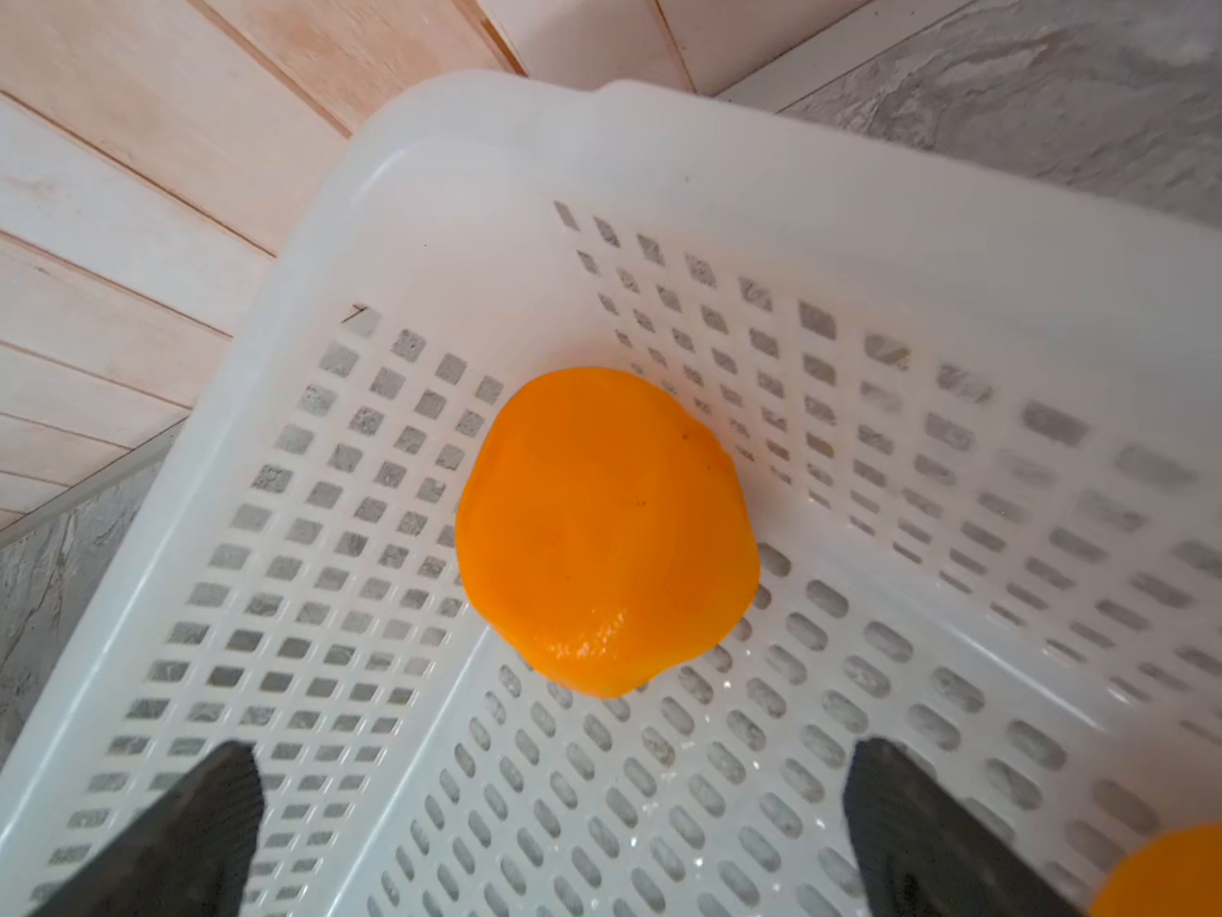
| gripper opening for the orange | 7.2 cm |
